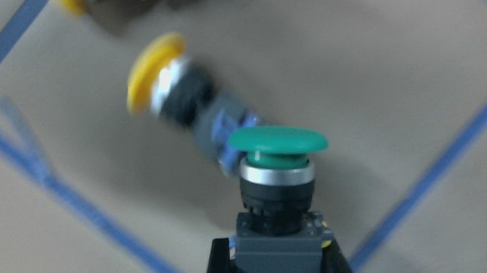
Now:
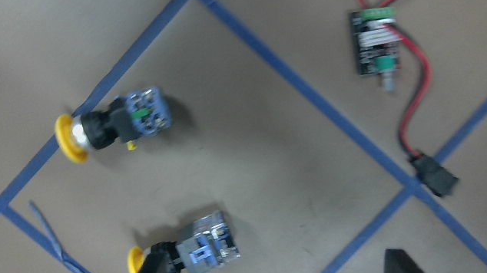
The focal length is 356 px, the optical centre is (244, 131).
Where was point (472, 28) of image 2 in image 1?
out of view
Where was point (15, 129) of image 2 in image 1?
out of view
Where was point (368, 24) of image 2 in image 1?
out of view
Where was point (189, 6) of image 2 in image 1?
out of view
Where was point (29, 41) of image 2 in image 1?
out of view
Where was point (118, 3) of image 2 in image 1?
out of view
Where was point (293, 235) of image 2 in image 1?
hidden
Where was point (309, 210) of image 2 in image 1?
hidden
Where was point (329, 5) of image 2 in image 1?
out of view
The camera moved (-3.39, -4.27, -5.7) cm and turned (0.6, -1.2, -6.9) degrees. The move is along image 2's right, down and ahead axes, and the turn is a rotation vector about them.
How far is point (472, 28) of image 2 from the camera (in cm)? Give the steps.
Match in image 1: out of view, so can't triangulate
Depth by eye ≈ 28.9 cm
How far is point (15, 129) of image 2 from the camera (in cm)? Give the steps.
Match in image 1: out of view, so can't triangulate
Depth by eye ≈ 28.6 cm
